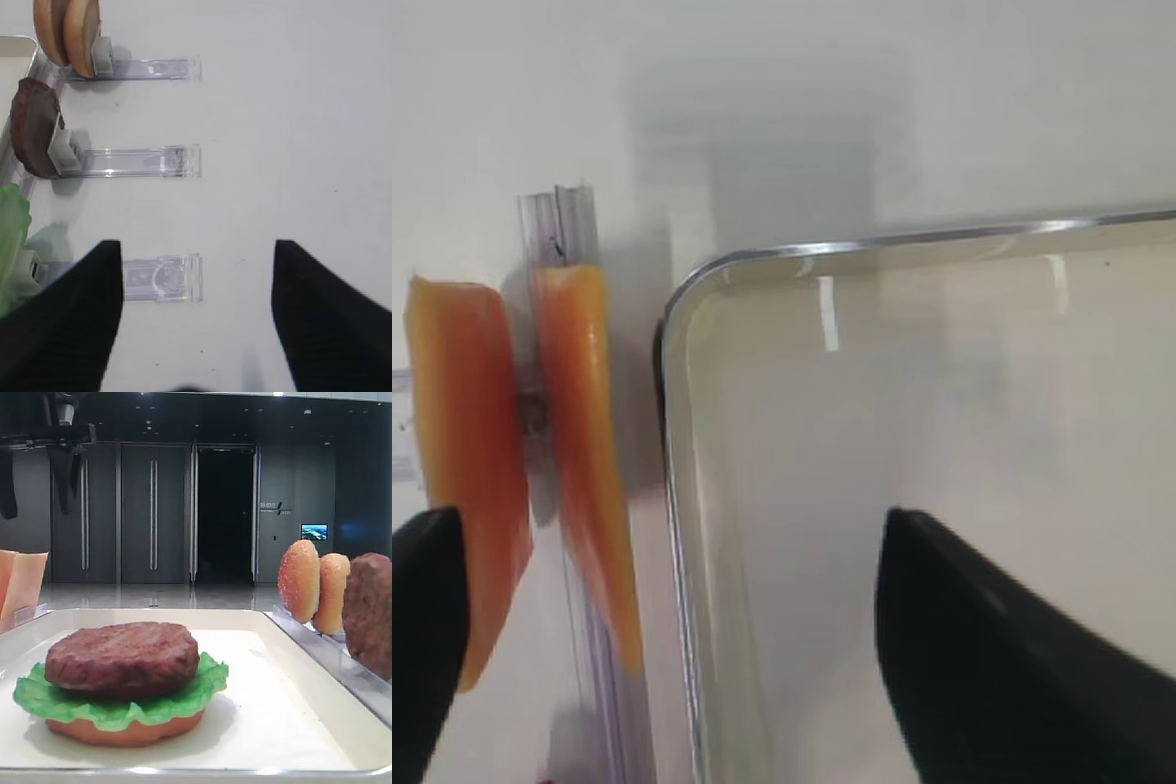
distance, fingertips to the cheese at x=473, y=459 (millimeters) ... 66
